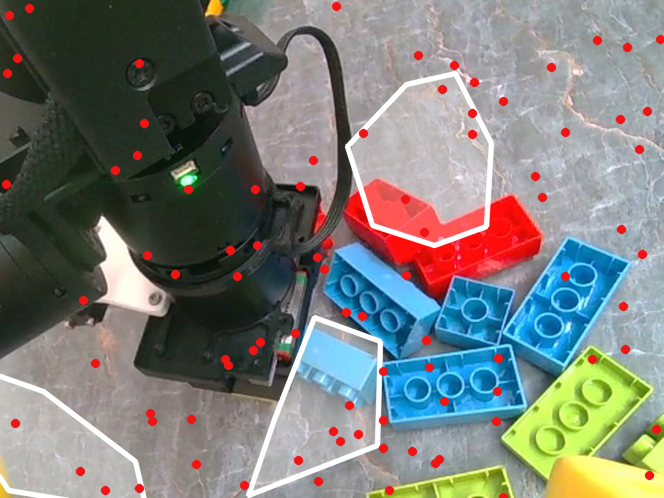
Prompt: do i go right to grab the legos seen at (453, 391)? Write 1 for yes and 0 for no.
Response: 1

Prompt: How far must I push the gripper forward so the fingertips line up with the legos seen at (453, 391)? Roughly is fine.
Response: approximately 15 centimeters

